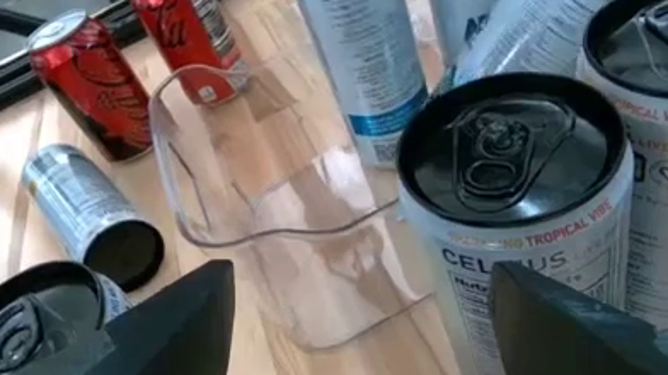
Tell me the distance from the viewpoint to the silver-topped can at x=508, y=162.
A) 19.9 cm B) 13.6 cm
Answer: B
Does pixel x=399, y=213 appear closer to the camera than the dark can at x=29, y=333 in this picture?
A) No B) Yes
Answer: A
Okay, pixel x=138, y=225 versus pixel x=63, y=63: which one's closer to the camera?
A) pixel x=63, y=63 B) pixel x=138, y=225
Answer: B
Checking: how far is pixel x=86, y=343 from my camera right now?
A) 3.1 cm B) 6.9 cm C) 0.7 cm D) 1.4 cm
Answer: B
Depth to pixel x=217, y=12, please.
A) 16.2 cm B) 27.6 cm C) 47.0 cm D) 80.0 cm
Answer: C
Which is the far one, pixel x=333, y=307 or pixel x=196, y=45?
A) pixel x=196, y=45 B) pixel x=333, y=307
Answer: A
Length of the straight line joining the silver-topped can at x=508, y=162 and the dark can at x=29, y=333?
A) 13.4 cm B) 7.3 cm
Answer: A
